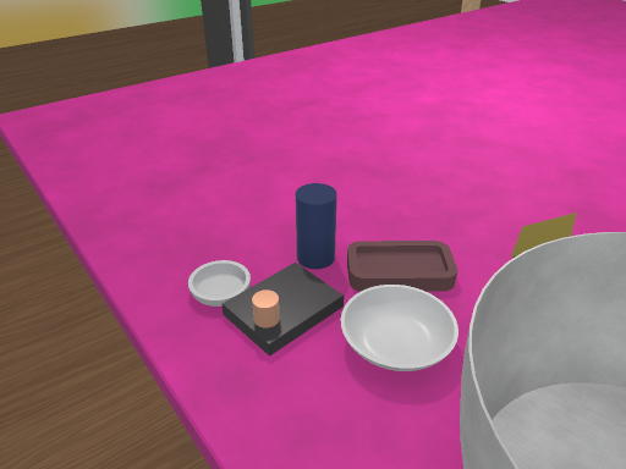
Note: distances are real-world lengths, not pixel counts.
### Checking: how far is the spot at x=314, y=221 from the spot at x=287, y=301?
About 3 in.

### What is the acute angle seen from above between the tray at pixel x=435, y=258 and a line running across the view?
About 1°.

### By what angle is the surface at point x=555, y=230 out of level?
About 35°.

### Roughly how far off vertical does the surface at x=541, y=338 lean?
About 12°.

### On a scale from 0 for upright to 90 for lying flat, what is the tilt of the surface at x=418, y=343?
About 90°.

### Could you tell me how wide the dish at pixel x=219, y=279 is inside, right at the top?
About 2 in.

